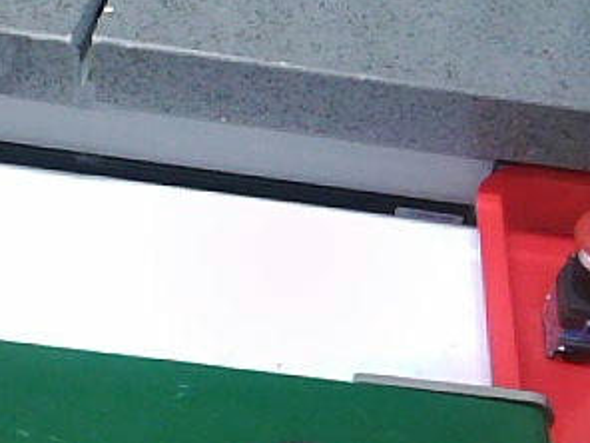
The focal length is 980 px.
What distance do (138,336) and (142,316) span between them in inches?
0.49

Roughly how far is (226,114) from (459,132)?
0.12 m

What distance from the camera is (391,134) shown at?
1.668 feet

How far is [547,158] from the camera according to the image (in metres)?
0.51

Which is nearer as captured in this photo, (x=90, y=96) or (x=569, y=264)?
(x=569, y=264)

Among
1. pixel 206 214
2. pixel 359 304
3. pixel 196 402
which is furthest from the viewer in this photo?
pixel 206 214

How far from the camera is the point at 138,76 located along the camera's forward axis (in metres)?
0.50

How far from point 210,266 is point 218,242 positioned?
0.74 inches

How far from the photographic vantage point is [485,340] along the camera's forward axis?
0.50 meters

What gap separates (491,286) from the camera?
1.586 ft

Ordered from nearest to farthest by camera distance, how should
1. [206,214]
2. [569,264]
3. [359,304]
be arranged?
1. [569,264]
2. [359,304]
3. [206,214]

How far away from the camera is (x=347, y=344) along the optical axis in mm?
485

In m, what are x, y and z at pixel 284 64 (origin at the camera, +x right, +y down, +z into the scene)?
(-0.006, -0.077, 0.488)

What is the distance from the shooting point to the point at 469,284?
523 millimetres

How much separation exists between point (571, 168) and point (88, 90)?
0.825ft

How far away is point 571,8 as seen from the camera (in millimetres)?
557

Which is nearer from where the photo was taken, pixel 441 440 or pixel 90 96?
pixel 441 440

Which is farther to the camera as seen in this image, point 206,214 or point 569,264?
point 206,214

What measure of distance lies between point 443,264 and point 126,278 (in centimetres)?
17.0

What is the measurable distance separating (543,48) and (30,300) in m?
0.29

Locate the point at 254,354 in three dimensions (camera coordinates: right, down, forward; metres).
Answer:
(-0.020, 0.064, 0.474)

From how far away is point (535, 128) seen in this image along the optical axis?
0.50 m

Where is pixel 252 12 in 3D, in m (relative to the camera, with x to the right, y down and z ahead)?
(-0.023, -0.109, 0.517)
